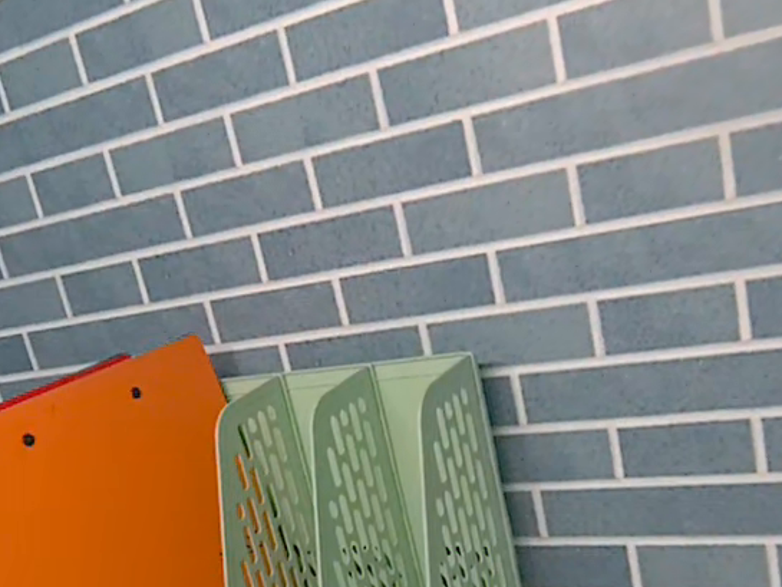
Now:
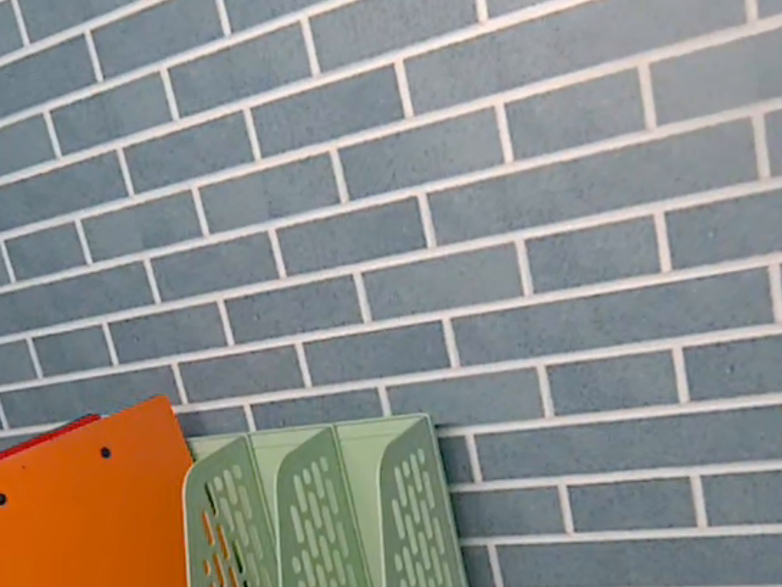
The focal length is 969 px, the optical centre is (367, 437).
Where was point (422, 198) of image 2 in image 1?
[467, 122]
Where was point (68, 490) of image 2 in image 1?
[97, 431]
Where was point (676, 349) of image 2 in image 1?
[739, 282]
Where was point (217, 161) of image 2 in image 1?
[249, 85]
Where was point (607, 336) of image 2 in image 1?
[664, 269]
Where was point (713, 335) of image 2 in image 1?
[780, 266]
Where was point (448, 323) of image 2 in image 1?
[493, 256]
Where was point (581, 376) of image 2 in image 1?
[635, 312]
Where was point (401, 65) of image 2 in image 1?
out of view
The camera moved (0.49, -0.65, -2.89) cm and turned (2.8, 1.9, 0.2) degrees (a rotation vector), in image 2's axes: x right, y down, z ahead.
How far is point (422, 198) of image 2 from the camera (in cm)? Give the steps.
Match in image 1: (467, 122)
Lens distortion: small, but non-square pixels can throw off triangulation
Depth ≈ 65.8 cm
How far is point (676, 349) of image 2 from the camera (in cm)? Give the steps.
Match in image 1: (739, 282)
Lens distortion: small, but non-square pixels can throw off triangulation
Depth ≈ 61.8 cm
